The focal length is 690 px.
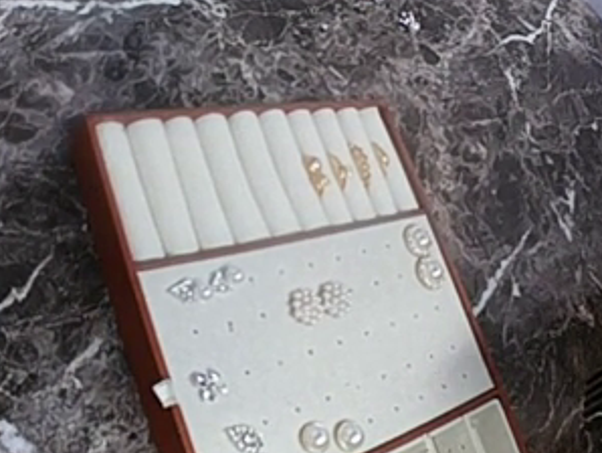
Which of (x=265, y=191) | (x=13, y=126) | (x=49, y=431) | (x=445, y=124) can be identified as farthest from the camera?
(x=445, y=124)

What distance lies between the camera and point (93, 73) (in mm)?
284

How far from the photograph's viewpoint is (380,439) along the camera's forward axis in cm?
26.1

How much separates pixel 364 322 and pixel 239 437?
76 millimetres

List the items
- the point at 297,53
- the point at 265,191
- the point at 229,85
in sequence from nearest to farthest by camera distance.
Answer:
the point at 265,191 < the point at 229,85 < the point at 297,53

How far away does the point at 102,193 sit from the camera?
0.798 feet

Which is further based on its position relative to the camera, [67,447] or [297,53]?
[297,53]

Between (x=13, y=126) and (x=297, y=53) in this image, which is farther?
(x=297, y=53)

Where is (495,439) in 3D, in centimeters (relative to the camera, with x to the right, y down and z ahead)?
(8.7, 9.6, 29.3)

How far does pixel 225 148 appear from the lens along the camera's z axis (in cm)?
27.8

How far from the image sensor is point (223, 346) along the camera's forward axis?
0.793 ft

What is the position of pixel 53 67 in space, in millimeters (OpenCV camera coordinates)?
(-104, -65, 274)

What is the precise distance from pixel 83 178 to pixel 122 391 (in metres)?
0.08

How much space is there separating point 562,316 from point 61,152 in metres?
0.29

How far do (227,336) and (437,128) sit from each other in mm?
205

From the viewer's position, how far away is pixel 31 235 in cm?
24.2

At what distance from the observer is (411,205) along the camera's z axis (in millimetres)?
323

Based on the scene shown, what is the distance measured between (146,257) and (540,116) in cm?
32.3

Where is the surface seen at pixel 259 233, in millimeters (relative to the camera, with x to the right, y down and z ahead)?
(-16, 3, 271)

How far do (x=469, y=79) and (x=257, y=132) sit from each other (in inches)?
7.79

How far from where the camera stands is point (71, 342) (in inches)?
9.30

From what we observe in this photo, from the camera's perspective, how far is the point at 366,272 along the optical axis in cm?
29.0

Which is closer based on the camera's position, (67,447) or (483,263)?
(67,447)
